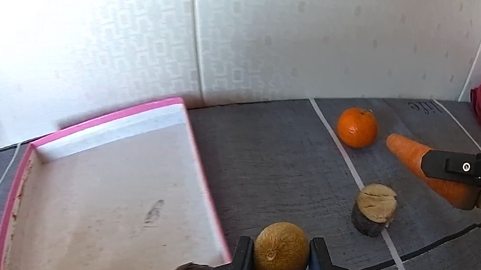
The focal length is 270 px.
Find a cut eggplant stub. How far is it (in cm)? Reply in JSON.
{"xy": [375, 203], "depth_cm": 18.0}
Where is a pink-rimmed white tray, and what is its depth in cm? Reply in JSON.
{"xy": [110, 205], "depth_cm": 18.8}
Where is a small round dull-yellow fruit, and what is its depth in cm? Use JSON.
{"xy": [280, 254], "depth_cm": 10.7}
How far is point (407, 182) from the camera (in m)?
0.224
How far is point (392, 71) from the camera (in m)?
0.301
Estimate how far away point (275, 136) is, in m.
0.257
